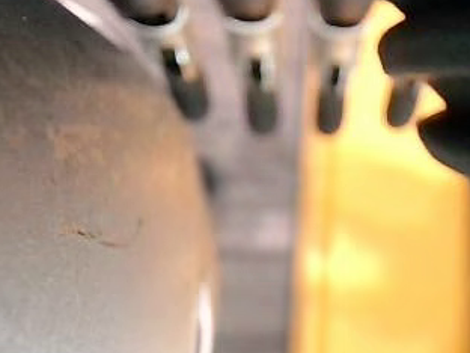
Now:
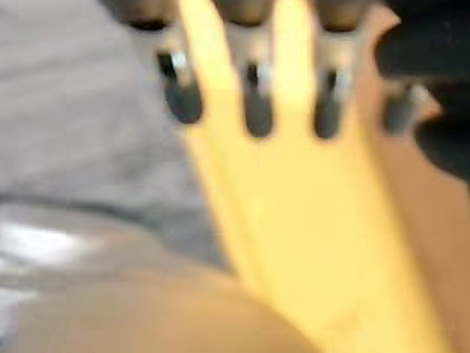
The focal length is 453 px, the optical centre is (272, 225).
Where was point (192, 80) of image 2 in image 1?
on the gripper
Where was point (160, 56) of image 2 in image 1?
on the gripper
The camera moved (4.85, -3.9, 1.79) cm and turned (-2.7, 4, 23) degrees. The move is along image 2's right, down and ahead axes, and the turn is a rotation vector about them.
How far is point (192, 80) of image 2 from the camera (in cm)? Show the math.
In image 1: it moves with the camera, so can't triangulate
Depth ≈ 15.2 cm
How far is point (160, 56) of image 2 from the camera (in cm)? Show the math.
In image 1: it moves with the camera, so can't triangulate
Depth ≈ 13.8 cm
